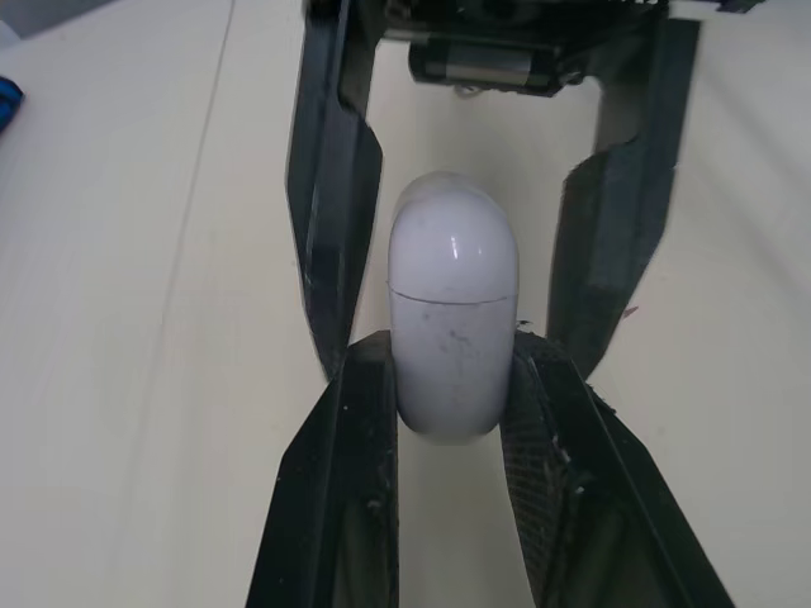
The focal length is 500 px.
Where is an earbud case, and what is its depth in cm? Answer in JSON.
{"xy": [454, 317], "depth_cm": 7.4}
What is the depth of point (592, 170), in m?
0.100
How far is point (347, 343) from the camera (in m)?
0.101
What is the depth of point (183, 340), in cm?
26.6
